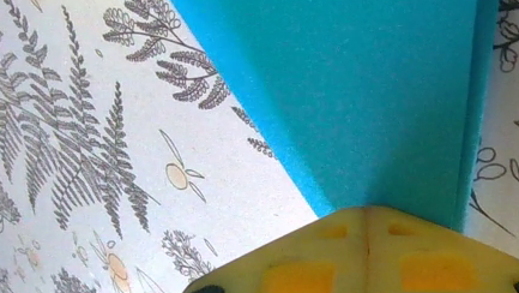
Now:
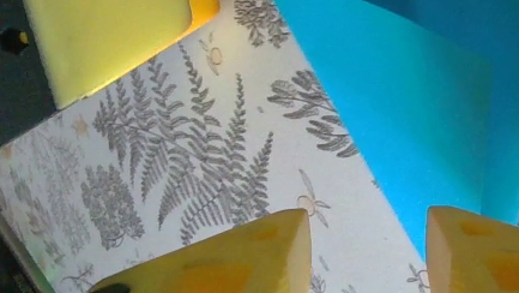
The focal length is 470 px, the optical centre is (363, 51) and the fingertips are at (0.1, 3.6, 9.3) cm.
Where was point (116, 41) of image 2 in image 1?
out of view
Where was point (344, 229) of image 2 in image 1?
[226, 205]
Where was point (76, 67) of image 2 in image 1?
out of view
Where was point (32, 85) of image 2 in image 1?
out of view
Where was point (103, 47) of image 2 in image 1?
out of view
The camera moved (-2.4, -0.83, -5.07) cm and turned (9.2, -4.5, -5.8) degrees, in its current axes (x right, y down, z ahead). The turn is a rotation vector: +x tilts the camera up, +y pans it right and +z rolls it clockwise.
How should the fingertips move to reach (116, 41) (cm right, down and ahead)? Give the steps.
Match in image 1: out of view, so can't triangulate
Estimated depth: about 11.6 cm
Right of the camera = (x - centre x) * depth / focal length = (116 - 363) * 11.6 / 470 = -6.1 cm
Down from the camera = (y - centre y) * depth / focal length = (41 - 51) * 11.6 / 470 = -0.2 cm
From the fingertips = (right, down, depth) - fingertips = (-6.1, -0.2, 11.6) - (0.1, 3.6, 9.3) = (-6.2, -3.8, 2.3) cm
Would closing now pinch that exact spot? no
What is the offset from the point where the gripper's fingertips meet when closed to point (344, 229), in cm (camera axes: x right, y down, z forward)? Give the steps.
Match in image 1: (226, 205)
Lens distortion: small
Corrected for the turn = (226, 205) rotated by (-9.2, 4.5, 5.8) degrees = (238, 276)
Disparity in x = 238 - 344 = -106 px
Pixels from centre = 238 - 363 = -125 px
Depth = (focal length * move right - pixels from centre * move ahead) / disparity = (470 * (-2.4) - (-125) * (-5.07)) / (-106) = (-1128 - 633.75) / (-106) = -1761.75 / (-106) = 16.6 cm
Right of the camera = (x - centre x) * depth / focal length = (344 - 363) * 16.6 / 470 = -0.7 cm
Down from the camera = (y - centre y) * depth / focal length = (229 - 51) * 16.6 / 470 = 6.3 cm
From the fingertips = (right, down, depth) - fingertips = (-0.7, 6.3, 16.6) - (0.1, 3.6, 9.3) = (-0.8, 2.7, 7.3) cm
Would closing now pinch that exact spot? no
